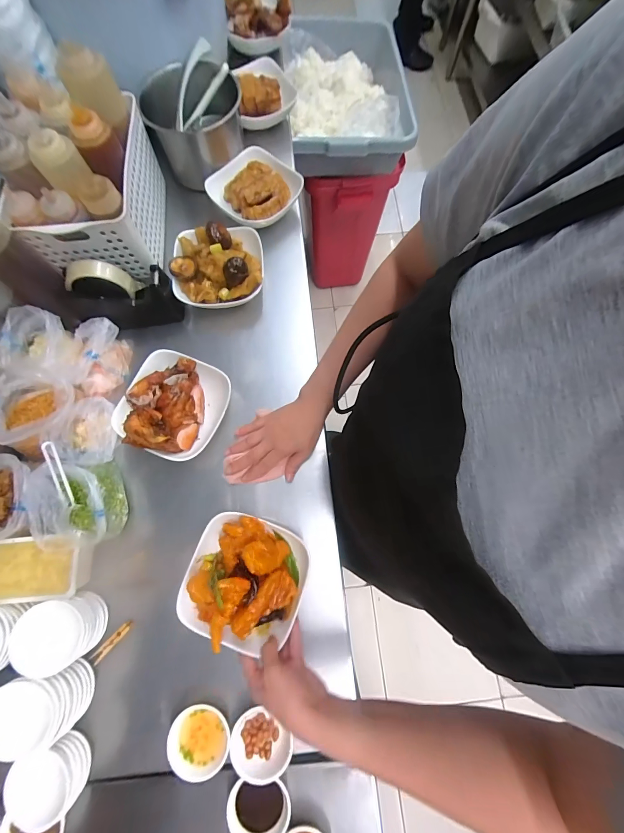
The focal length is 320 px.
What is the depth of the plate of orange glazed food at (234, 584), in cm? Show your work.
Endpoints: (261, 518), (216, 653)
Real span ≈ 18.0 cm
Apparent span = √((261 − 216)² + (653 − 518)²) = 142 px
Distance from the camera = focal length × real span ÷ apparent span = 320 × 18.0 ÷ 142 = 40.6 cm
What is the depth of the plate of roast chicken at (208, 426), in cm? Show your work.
Endpoints: (197, 359), (150, 452)
Real span ≈ 15.4 cm
Apparent span = √((197 − 150)² + (452 − 359)²) = 104 px
Distance from the camera = focal length × real span ÷ apparent span = 320 × 15.4 ÷ 104 = 47.4 cm
